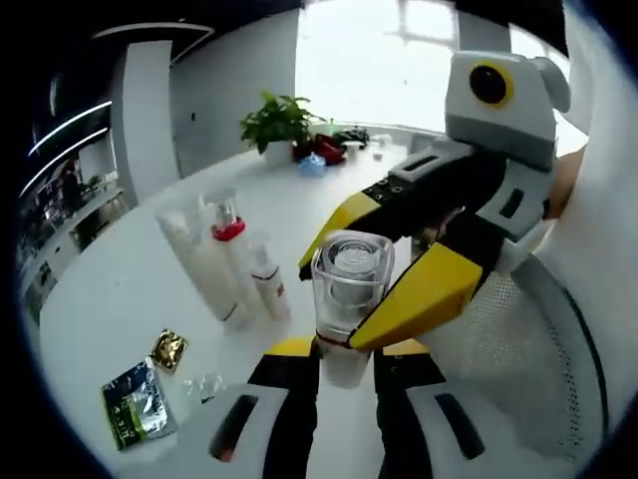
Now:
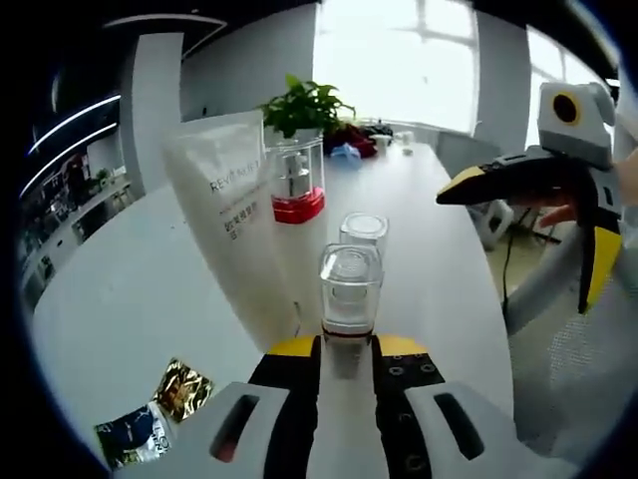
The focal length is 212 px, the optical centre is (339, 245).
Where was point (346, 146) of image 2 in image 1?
[312, 156]
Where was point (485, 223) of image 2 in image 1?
hidden
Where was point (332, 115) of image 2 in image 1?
[303, 127]
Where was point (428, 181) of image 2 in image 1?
hidden
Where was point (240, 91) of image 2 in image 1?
[227, 97]
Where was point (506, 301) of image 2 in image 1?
hidden
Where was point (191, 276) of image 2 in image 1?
[179, 273]
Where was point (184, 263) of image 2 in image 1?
[174, 264]
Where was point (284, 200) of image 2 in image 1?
[220, 227]
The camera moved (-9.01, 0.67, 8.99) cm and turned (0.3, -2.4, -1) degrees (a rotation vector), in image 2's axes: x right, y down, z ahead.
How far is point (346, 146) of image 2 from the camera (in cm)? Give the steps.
Match in image 1: (312, 156)
Lens distortion: too large to triangulate
Depth ≈ 67.0 cm
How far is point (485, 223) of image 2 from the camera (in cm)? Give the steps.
Match in image 1: hidden, so can't triangulate
Depth ≈ 108.9 cm
